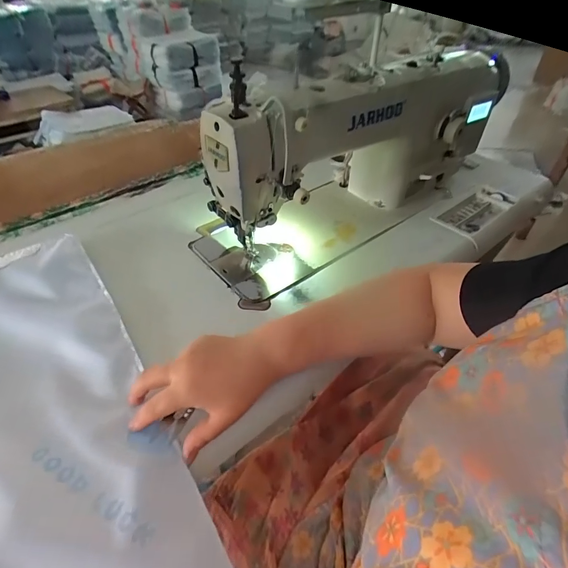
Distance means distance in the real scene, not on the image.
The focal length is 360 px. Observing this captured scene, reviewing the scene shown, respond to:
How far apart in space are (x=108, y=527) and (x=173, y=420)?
9.1 cm

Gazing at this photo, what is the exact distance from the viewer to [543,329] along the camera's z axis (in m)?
0.256

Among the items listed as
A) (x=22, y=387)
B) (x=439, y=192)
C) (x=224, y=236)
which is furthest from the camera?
(x=439, y=192)

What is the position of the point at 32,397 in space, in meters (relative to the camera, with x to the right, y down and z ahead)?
(-0.266, 0.119, 0.381)

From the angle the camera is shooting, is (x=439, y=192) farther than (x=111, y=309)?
Yes

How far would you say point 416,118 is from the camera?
567 millimetres

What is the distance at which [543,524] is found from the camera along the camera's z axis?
0.535ft

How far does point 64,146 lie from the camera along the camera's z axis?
0.839m

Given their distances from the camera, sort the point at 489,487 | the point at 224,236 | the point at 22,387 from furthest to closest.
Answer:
the point at 224,236 → the point at 22,387 → the point at 489,487

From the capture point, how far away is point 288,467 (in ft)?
1.759

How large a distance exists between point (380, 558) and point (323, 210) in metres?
0.534

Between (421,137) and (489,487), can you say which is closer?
(489,487)

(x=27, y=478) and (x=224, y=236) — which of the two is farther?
(x=224, y=236)

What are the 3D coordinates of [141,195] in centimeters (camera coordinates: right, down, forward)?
(-27.5, -17.1, 69.5)

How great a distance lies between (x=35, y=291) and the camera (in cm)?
47.9

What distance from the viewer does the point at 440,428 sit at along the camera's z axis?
0.271 m

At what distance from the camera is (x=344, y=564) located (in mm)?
378

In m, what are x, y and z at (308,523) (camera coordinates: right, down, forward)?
(0.030, 0.299, 0.449)

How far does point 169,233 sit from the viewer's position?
622 millimetres

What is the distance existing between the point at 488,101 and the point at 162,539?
789 mm

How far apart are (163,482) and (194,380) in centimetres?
9.0

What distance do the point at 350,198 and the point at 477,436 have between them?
21.61 inches

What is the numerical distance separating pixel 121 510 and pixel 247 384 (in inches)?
5.65
